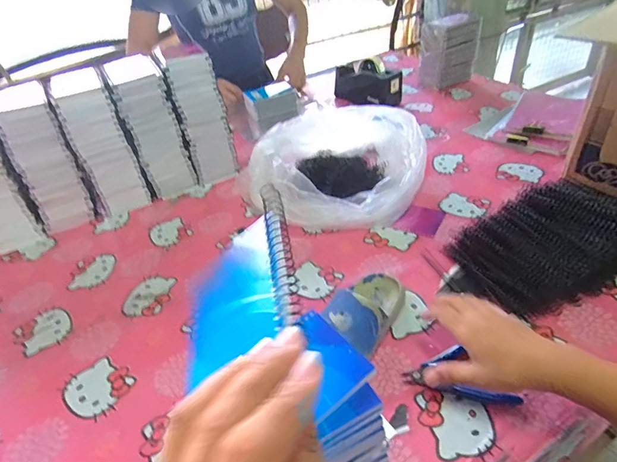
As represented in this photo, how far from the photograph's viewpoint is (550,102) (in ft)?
3.051

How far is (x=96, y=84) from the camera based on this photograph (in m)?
0.699

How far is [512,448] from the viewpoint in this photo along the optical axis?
0.396 metres

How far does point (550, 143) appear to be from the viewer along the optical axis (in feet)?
2.713

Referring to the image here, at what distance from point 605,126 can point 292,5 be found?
3.587 feet

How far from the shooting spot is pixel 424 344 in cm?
50.3

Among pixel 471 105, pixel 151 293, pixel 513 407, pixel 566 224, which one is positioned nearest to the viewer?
pixel 513 407

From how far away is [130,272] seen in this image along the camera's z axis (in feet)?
2.201

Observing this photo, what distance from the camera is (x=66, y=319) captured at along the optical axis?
1.983 feet

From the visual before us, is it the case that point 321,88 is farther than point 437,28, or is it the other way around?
point 321,88

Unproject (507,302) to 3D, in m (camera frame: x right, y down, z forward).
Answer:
(0.263, 0.095, 0.524)

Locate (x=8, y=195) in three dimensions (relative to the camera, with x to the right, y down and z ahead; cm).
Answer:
(-54.2, -6.4, 71.5)

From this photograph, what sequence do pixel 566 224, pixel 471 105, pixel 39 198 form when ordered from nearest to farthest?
1. pixel 566 224
2. pixel 39 198
3. pixel 471 105

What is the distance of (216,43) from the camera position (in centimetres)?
129.1

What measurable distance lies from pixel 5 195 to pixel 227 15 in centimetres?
86.4

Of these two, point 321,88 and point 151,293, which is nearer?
point 151,293

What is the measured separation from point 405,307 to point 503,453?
202mm

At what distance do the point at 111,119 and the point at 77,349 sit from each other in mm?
405

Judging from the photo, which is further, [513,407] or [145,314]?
[145,314]

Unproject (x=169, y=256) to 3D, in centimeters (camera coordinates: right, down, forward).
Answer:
(-24.5, 4.5, 69.5)

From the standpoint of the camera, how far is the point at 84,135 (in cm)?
71.2

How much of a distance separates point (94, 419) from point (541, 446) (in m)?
0.493

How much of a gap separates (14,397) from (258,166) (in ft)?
1.615
